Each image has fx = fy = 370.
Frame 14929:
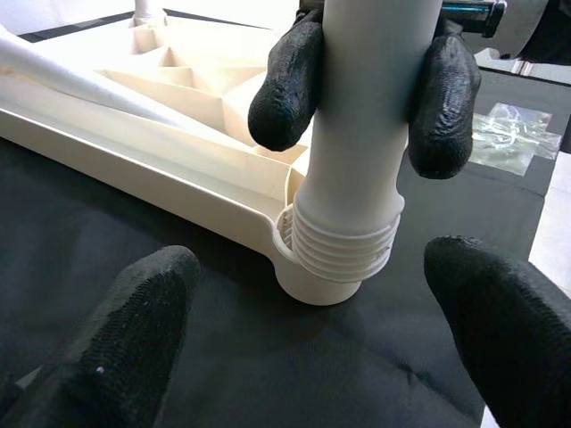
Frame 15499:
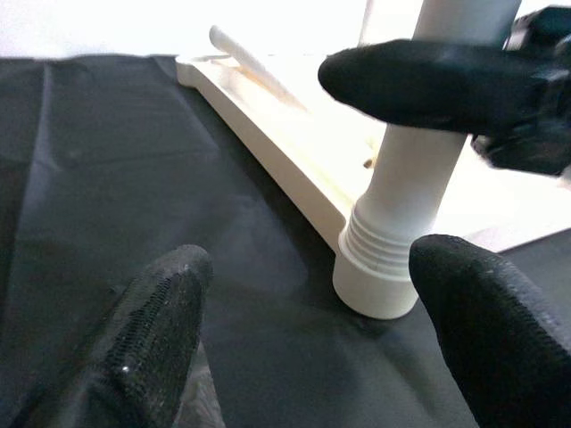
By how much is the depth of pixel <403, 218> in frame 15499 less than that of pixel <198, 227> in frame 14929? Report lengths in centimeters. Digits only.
9.3
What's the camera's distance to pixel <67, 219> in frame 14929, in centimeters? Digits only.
26.5
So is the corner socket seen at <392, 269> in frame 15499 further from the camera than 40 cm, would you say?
no
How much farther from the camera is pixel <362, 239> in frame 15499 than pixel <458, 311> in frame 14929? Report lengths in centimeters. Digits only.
9.5
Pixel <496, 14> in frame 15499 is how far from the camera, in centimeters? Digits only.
10.8
